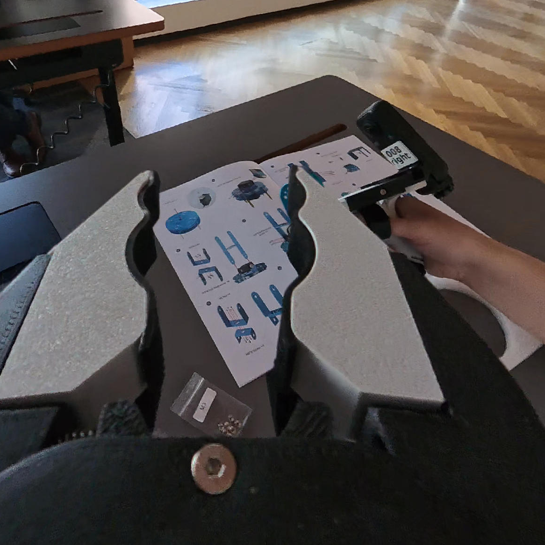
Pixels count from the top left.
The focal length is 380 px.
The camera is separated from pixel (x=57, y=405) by 6.3 cm.
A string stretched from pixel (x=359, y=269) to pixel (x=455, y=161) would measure 68.3 cm.
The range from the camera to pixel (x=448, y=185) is 43.3 cm.
